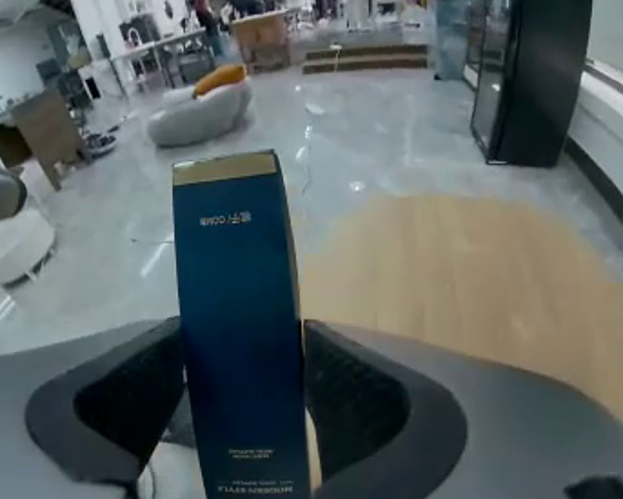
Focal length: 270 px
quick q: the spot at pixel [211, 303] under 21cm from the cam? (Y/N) Y.
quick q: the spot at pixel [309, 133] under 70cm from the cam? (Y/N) N.
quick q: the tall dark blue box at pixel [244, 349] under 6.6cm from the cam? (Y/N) N.
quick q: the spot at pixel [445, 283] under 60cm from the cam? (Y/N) Y.
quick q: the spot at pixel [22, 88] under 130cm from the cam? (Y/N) N.
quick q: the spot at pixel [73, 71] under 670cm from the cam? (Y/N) Y.
